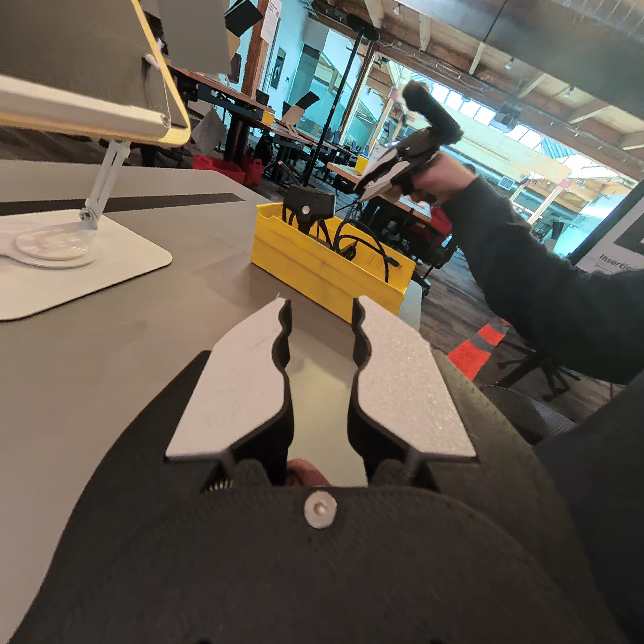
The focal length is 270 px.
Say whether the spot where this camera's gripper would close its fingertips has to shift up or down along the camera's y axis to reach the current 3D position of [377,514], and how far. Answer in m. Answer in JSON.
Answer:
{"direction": "down", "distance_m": 0.045}

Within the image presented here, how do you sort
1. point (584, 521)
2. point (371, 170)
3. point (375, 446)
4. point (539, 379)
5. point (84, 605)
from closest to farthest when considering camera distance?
point (84, 605) → point (375, 446) → point (584, 521) → point (371, 170) → point (539, 379)

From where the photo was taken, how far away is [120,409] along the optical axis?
0.23 metres

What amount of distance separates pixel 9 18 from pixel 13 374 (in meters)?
0.28

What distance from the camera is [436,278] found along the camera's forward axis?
3831mm

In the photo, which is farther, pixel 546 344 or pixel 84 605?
pixel 546 344

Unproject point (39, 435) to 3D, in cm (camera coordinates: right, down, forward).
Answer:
(-20.3, 8.2, 19.4)

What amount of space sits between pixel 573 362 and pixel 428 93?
0.47 m

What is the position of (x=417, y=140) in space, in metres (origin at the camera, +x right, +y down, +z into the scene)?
(0.166, -0.315, 0.468)

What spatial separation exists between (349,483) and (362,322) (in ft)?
0.71

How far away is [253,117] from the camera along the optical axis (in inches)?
100.85

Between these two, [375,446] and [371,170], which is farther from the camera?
[371,170]

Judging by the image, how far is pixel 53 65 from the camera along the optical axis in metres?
0.23

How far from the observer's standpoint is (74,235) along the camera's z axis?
351 mm

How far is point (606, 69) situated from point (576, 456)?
472.1 cm

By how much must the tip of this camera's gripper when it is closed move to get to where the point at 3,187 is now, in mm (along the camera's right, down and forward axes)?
(-454, -181, 243)

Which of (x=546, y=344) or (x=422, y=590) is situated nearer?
(x=422, y=590)

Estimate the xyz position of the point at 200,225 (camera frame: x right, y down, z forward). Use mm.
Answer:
(-243, -192, 539)

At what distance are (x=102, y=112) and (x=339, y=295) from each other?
34.5 cm

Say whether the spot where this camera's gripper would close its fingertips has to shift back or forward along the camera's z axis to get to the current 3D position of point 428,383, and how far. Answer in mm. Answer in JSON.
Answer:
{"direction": "back", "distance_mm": 63}

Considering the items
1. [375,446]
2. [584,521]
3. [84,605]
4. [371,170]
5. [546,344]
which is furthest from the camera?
[371,170]

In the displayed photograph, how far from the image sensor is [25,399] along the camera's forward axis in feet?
0.68

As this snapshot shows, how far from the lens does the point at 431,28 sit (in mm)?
4899

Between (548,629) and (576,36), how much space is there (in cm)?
480.5

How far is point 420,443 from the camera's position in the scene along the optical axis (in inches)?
2.51

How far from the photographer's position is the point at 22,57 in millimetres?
213

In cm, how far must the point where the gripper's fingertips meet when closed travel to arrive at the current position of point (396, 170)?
43.8
